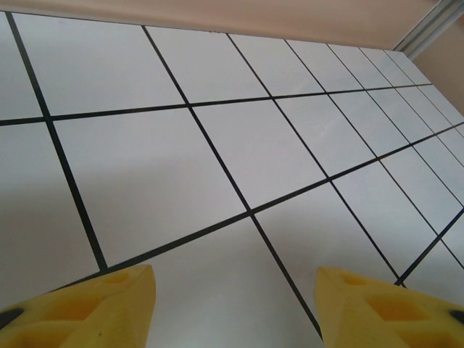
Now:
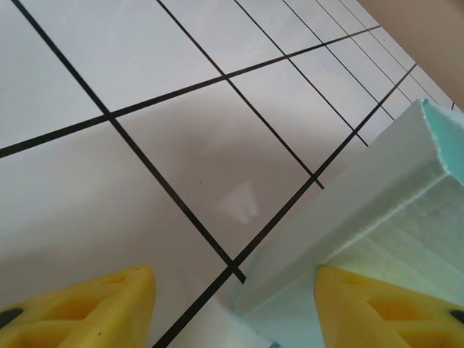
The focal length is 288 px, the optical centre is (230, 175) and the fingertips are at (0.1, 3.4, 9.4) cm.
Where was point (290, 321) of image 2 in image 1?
out of view
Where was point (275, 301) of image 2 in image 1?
out of view
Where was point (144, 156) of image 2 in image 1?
[273, 250]
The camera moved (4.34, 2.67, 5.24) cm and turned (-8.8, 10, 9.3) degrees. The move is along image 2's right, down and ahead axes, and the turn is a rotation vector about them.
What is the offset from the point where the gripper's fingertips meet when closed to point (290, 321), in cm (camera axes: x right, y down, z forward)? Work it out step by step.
In image 1: out of view, so can't triangulate
Depth ≈ 11.3 cm
Right of the camera = (x − centre x) × depth ÷ focal length = (290 − 230) × 11.3 ÷ 288 = 2.4 cm
Down from the camera = (y − centre y) × depth ÷ focal length = (321 − 175) × 11.3 ÷ 288 = 5.7 cm
From the fingertips = (right, down, depth) − fingertips = (2.4, 5.7, 11.3) − (0.1, 3.4, 9.4) = (2.3, 2.3, 1.9) cm
Would the fingertips close on that exact spot? no
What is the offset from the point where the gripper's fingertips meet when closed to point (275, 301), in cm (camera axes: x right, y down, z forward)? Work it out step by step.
In image 1: out of view, so can't triangulate
Depth ≈ 10.6 cm
Right of the camera = (x − centre x) × depth ÷ focal length = (275 − 230) × 10.6 ÷ 288 = 1.7 cm
Down from the camera = (y − centre y) × depth ÷ focal length = (301 − 175) × 10.6 ÷ 288 = 4.6 cm
From the fingertips = (right, down, depth) − fingertips = (1.7, 4.6, 10.6) − (0.1, 3.4, 9.4) = (1.6, 1.2, 1.2) cm
Would the fingertips close on that exact spot? maybe
